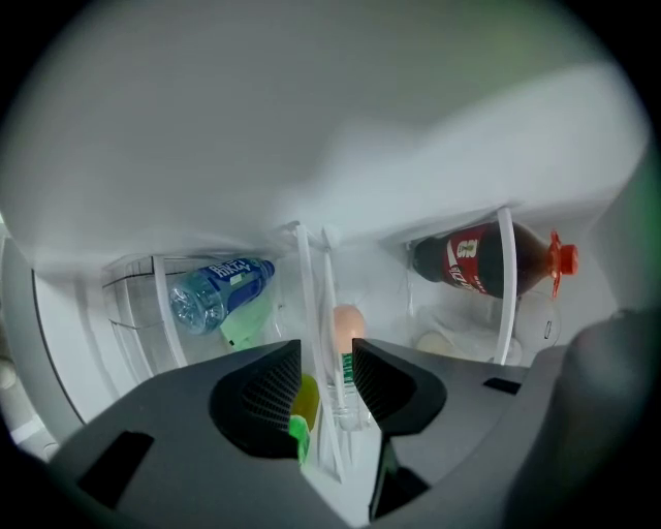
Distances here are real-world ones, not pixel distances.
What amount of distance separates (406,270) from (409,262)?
0.020m

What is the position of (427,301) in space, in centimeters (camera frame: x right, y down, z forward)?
(26.6, 10.2, 37.5)

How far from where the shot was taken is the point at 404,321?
38.6cm

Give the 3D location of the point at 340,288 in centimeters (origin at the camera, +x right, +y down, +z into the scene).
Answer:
(3.0, 6.4, 38.7)

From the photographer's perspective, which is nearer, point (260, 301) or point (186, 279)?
point (186, 279)

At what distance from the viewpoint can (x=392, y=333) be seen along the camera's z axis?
38.7cm

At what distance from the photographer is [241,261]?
0.715ft

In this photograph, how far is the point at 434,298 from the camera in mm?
370

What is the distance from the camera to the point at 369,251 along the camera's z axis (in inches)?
14.97

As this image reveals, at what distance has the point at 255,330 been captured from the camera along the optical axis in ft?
0.818

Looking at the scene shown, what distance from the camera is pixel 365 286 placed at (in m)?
0.385

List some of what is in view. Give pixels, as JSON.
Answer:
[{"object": "egg", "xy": [349, 322]}]

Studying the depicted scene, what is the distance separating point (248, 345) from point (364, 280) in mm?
290

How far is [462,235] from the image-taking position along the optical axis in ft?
0.612

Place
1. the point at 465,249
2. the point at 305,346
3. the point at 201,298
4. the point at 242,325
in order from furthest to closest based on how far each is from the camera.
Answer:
the point at 305,346, the point at 242,325, the point at 465,249, the point at 201,298

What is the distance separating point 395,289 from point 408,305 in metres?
0.060

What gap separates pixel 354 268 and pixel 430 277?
17.6cm

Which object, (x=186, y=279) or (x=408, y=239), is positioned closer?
(x=186, y=279)
